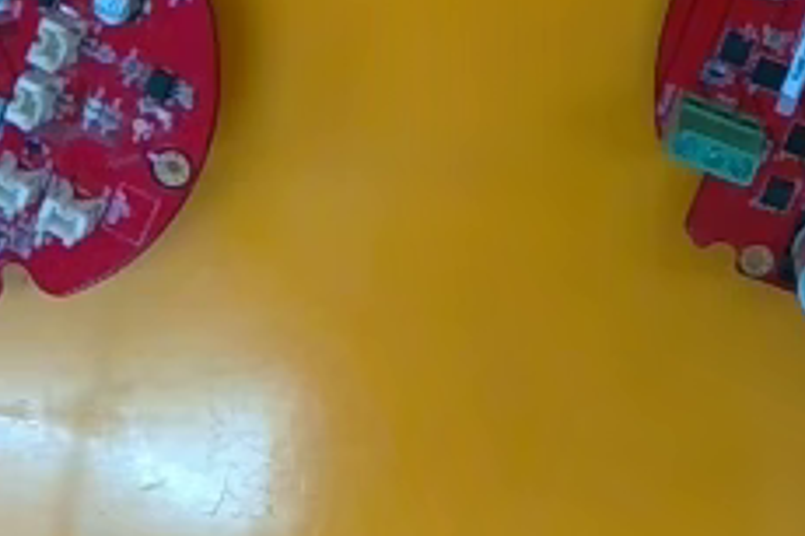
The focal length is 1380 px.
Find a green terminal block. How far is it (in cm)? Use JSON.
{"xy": [708, 138], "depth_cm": 23.3}
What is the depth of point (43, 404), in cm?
26.6
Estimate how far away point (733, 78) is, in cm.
24.1
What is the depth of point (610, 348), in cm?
26.6
